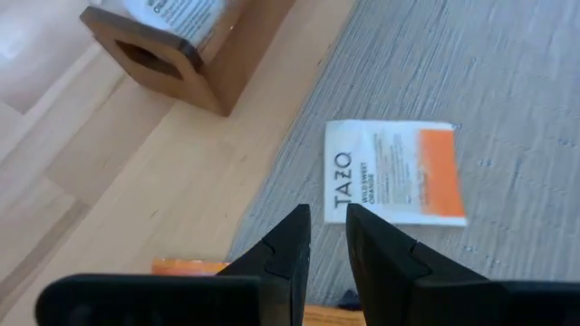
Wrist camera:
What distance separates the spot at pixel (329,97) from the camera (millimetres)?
About 201 mm.
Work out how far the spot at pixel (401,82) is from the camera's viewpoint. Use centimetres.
About 20.3 cm.
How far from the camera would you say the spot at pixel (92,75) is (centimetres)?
About 21.4 cm.
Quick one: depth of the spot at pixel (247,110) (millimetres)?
About 200 mm.
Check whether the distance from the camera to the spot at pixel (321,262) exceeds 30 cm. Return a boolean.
False
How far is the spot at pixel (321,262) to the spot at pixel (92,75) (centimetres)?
About 20.9 cm.
